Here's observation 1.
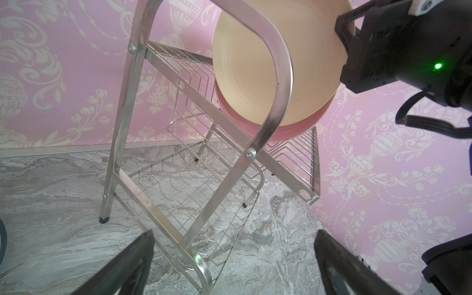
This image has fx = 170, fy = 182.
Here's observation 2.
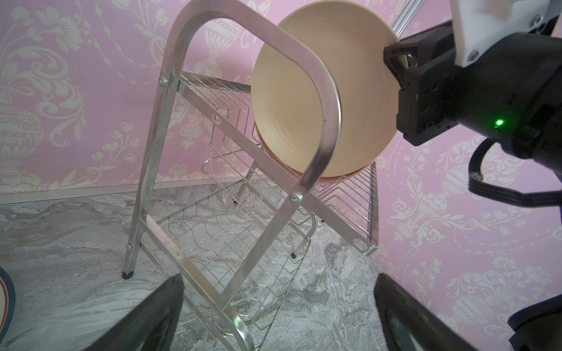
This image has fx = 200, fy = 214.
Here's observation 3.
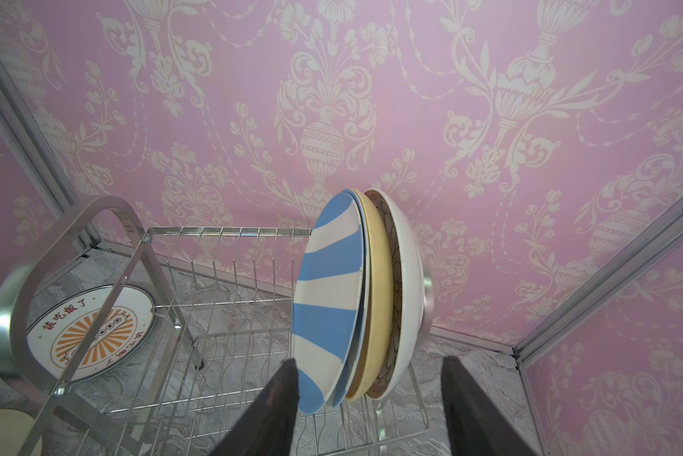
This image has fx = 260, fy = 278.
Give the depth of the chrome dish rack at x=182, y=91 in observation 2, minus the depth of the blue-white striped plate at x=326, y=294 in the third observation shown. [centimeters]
-7.8
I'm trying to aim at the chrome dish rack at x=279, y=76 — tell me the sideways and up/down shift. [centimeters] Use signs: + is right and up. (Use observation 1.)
[3.3, 7.5]
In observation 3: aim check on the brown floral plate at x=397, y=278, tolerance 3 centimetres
No.
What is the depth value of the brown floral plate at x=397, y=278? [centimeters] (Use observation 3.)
20.6
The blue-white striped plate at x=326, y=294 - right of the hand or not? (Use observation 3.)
No.
